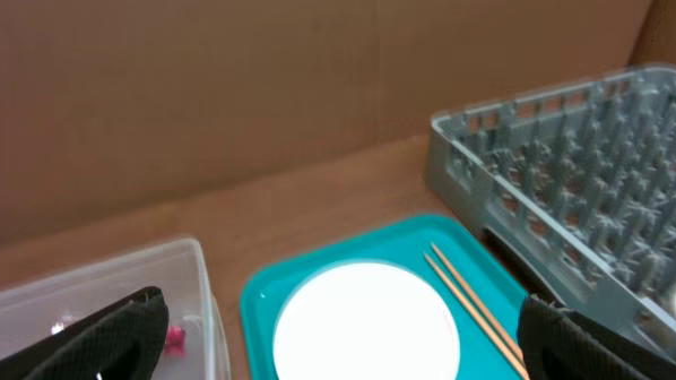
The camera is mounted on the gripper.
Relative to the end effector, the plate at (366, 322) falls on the right.
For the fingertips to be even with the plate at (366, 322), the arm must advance 22 cm.
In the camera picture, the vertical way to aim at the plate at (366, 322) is down.
